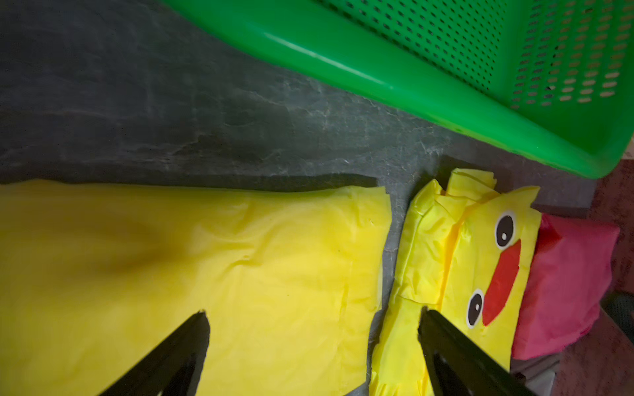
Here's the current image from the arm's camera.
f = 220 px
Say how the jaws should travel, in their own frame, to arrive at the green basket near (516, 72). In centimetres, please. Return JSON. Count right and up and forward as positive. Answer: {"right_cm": 21.8, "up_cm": 9.2, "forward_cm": 20.9}
